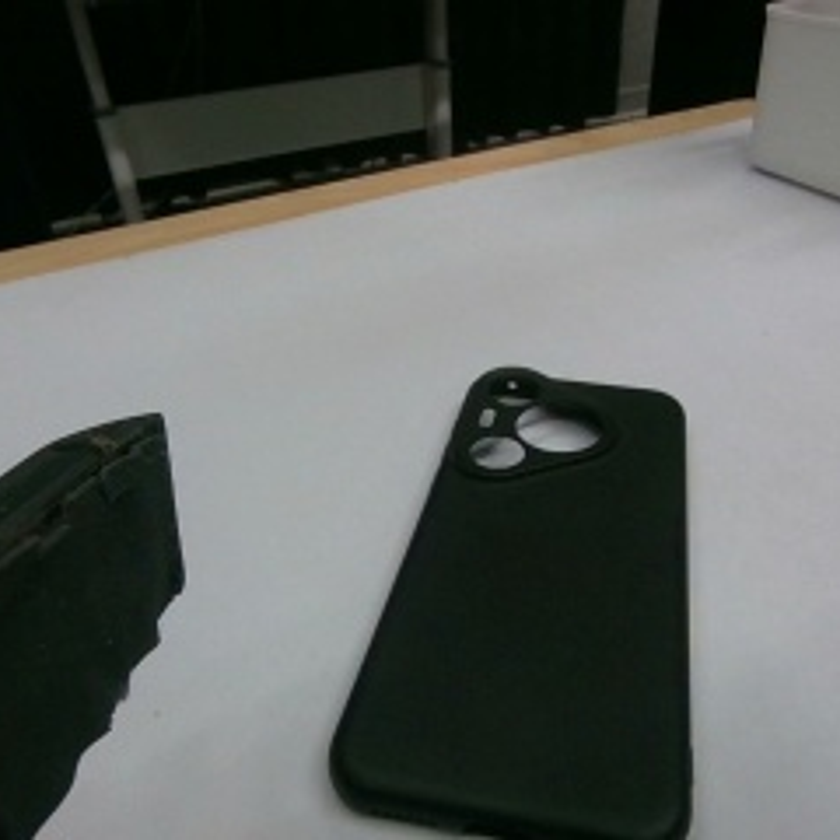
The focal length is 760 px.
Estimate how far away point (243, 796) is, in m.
0.166
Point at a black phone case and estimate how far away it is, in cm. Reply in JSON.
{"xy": [533, 596], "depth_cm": 19.8}
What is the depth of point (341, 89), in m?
1.725
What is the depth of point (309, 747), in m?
0.176
